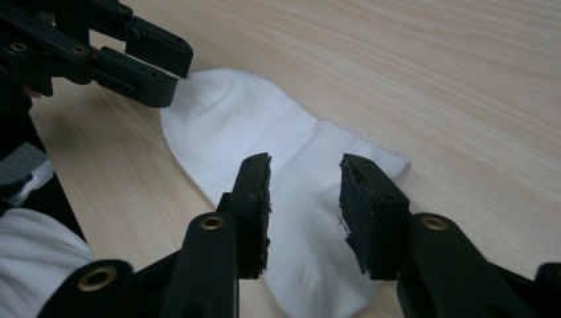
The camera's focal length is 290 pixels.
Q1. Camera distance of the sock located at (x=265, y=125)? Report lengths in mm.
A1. about 186 mm

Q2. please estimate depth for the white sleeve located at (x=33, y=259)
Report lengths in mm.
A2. about 225 mm

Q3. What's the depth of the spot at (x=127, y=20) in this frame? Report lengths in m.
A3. about 0.177 m

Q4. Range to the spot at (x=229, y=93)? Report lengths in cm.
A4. about 20.3 cm

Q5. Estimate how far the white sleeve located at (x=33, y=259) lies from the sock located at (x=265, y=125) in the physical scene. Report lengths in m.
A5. about 0.214 m

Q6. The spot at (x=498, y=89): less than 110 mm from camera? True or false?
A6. false

